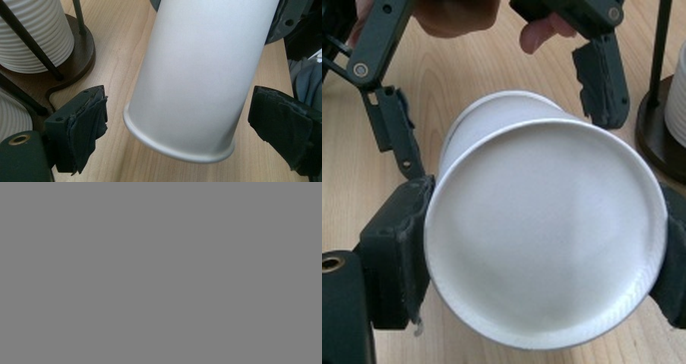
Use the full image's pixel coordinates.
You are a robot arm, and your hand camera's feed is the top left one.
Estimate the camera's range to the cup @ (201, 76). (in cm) 6.2 centimeters.
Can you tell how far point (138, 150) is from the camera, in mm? 167 millimeters.
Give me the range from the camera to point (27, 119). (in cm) 14.0 centimeters.
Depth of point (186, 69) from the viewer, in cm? 6.3 centimeters.
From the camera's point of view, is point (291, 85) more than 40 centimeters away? No.
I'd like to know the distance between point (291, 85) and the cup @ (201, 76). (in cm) 28.0 centimeters.
